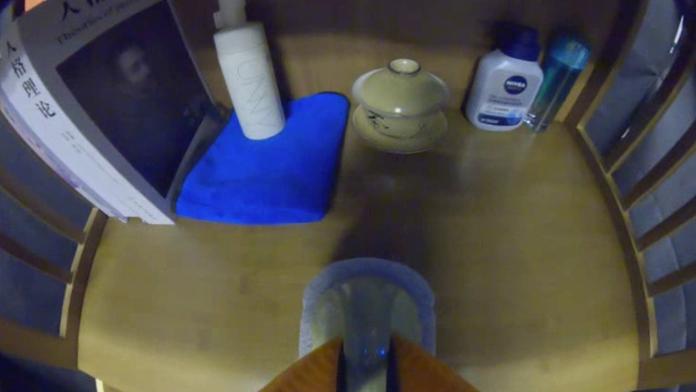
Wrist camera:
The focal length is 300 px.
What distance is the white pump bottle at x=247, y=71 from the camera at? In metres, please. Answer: 0.223 metres
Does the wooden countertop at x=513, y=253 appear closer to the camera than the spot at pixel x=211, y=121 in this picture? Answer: Yes
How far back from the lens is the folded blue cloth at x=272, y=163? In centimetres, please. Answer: 24.7 centimetres
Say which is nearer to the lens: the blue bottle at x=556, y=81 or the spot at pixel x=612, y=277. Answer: The spot at pixel x=612, y=277
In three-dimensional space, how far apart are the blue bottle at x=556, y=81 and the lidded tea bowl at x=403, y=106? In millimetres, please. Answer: 170 millimetres
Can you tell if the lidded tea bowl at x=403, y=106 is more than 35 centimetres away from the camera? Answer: No
